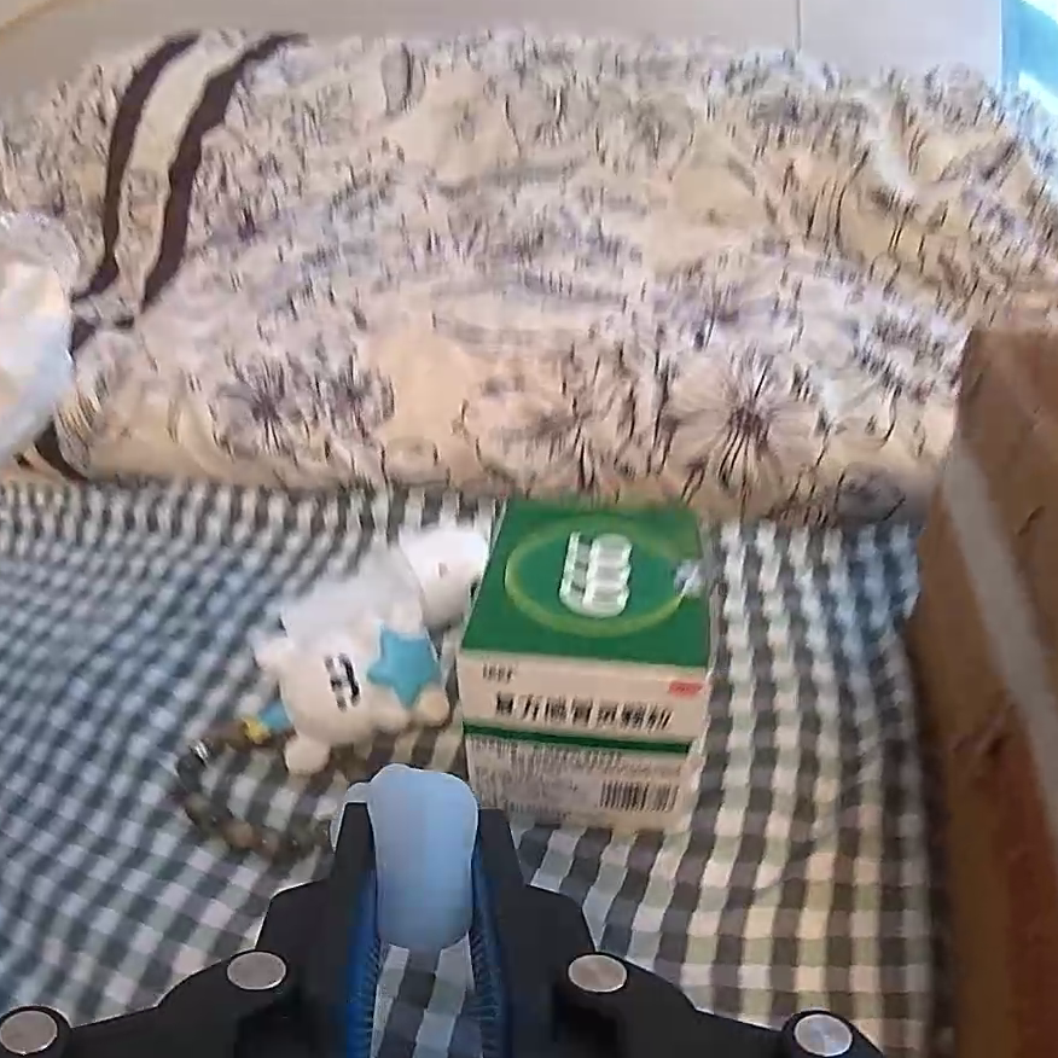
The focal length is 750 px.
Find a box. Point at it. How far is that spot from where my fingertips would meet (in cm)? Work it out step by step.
Where the fingertips would meet: at (429, 842), depth ≈ 12.9 cm
Box: at (588, 634), depth ≈ 22.0 cm
Forward = object depth - fingertip depth = 22.0 - 12.9 = 9.1 cm
Right of the fingertips ≈ 4.8 cm
Down from the fingertips ≈ -3.7 cm
Total distance = √(forward² + right² + down²) = √(9.1² + 4.8² + (-3.7)²) = 10.9 cm
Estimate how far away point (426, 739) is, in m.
0.297
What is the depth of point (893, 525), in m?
0.332
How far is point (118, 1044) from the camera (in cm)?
6.4
